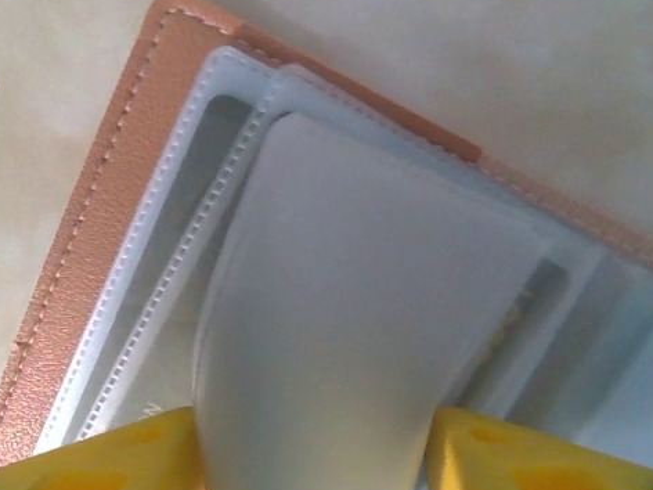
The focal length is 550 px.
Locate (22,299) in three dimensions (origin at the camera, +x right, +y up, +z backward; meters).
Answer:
(-0.059, -0.011, -0.104)

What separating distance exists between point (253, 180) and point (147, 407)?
5.0cm

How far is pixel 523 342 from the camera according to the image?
4.04 inches

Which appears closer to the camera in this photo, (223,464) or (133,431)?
(133,431)

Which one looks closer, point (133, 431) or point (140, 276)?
point (133, 431)

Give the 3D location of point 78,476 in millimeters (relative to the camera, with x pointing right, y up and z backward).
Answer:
(-32, -30, -70)

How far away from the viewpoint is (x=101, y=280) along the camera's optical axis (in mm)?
102

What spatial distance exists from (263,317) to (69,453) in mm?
39

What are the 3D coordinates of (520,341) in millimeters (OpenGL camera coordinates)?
(36, -18, -103)

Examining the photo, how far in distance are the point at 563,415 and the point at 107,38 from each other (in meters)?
0.109

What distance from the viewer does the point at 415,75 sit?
90 millimetres

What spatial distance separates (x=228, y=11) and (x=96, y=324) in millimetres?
63

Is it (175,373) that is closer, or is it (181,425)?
(181,425)

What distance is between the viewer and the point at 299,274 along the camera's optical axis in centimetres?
9.7

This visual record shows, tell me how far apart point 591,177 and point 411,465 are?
0.205 feet

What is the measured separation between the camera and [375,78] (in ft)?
0.298

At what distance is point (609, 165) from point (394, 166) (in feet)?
0.118

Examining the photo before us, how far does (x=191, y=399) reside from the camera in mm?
106

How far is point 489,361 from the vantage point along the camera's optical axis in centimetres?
10.2

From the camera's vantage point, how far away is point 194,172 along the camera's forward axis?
9.6 centimetres

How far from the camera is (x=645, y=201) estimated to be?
9.3 centimetres
